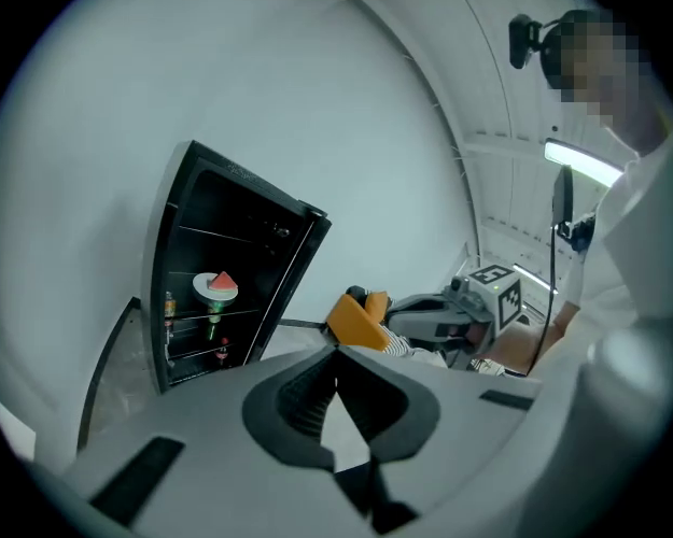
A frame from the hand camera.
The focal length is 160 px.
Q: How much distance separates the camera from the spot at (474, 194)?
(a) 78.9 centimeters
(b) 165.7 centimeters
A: b
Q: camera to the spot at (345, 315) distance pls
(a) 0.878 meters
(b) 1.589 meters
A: b
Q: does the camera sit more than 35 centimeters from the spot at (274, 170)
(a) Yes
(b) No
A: a
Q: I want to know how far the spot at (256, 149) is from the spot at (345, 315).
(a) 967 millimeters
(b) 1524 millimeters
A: b
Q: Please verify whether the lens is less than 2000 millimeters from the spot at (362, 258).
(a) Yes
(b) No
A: a
